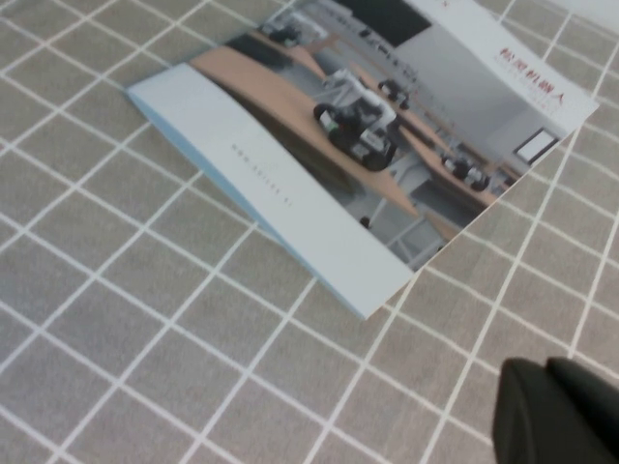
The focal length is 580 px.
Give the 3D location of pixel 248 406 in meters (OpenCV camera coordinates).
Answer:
(-0.030, 0.080, 0.291)

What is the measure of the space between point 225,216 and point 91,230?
0.243ft

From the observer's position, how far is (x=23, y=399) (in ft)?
0.894

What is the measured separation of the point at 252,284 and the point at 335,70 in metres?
0.181

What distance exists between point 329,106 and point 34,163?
18.8 cm

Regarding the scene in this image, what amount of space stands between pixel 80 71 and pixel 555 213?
326 millimetres

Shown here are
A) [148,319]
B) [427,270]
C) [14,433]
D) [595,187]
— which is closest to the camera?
[14,433]

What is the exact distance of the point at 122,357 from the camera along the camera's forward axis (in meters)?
0.291

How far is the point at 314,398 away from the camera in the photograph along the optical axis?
0.299 metres

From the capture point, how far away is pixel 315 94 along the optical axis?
403 mm

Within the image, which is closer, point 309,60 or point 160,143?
point 160,143

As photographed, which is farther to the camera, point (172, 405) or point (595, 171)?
point (595, 171)

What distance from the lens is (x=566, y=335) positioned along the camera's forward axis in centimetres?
34.9

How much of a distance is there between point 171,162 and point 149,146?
1.8 centimetres

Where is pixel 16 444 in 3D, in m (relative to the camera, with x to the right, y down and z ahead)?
(-0.129, 0.089, 0.262)

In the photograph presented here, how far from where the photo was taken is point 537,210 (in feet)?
1.303

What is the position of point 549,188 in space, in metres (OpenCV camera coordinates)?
(0.168, -0.039, 0.410)

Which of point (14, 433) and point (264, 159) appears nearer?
point (14, 433)

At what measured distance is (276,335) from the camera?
31.3 cm

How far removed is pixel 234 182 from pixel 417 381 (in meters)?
0.155

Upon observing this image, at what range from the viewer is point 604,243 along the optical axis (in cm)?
39.3

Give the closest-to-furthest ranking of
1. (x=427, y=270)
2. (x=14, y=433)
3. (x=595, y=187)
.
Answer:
1. (x=14, y=433)
2. (x=427, y=270)
3. (x=595, y=187)

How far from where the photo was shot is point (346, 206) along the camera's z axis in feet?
1.192
